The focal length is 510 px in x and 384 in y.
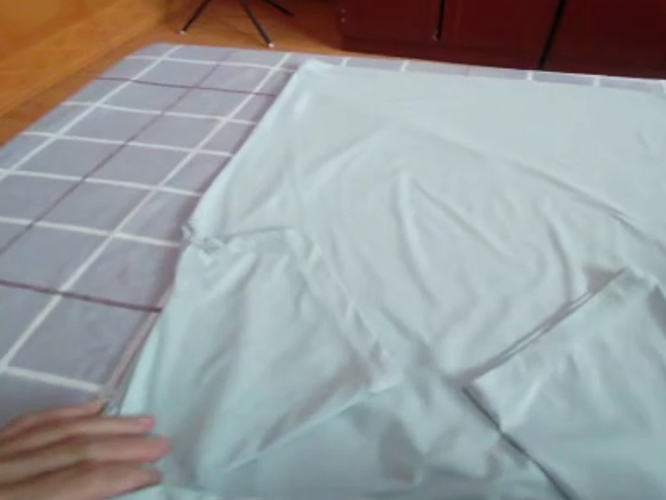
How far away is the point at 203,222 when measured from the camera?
42.3cm

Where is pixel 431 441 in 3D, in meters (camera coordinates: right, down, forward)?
(0.054, 0.127, 0.311)

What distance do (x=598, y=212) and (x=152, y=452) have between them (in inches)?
13.68

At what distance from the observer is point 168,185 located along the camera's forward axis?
456 mm

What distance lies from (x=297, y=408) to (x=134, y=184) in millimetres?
276

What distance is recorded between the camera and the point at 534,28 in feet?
4.669

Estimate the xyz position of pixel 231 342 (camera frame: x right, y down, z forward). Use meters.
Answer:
(-0.061, 0.071, 0.361)

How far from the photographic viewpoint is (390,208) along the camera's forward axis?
1.353 feet

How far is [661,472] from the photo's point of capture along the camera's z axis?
0.292 meters

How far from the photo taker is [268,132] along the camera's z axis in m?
0.486

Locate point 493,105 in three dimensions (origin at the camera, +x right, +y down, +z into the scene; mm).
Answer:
(162, -189, 476)

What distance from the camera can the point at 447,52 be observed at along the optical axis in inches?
62.92

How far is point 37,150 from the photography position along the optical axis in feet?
1.656

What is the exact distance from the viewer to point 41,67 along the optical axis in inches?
66.65

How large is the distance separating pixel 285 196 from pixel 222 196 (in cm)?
5.2
